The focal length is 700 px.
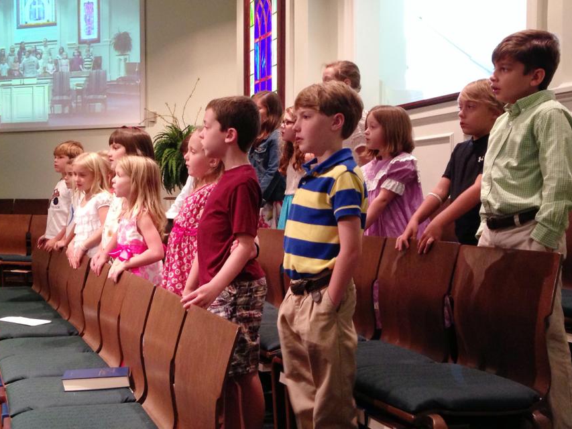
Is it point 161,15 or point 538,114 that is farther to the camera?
point 161,15

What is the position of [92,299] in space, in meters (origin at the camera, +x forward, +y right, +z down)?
(3.55, -0.99, 0.43)

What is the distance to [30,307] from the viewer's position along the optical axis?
459 centimetres

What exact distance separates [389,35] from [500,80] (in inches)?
148

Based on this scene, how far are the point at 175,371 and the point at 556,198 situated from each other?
50.7 inches

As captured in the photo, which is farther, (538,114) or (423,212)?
(423,212)

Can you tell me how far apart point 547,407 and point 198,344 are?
1.05 metres

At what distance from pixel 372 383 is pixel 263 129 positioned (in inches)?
90.2

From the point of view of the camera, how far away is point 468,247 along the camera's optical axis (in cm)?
246

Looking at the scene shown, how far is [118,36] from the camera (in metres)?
9.57

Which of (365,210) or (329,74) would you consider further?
(329,74)

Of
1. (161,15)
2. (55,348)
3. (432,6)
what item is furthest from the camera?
(161,15)

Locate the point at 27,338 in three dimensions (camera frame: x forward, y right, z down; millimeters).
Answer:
(3502, -1295, 624)

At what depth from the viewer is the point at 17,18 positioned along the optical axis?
978 cm

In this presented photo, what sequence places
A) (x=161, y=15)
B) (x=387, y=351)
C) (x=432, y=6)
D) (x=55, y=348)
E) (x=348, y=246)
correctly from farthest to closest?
1. (x=161, y=15)
2. (x=432, y=6)
3. (x=55, y=348)
4. (x=387, y=351)
5. (x=348, y=246)

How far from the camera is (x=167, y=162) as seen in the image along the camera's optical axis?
8.37 m

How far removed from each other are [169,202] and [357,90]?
216 inches

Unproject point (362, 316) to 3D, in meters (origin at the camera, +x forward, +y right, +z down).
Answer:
(3.02, 0.33, 0.44)

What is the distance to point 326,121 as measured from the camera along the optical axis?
7.24ft

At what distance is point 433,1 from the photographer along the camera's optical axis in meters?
6.03

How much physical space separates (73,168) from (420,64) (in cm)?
312

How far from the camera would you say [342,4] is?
232 inches

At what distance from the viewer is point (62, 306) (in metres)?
4.41
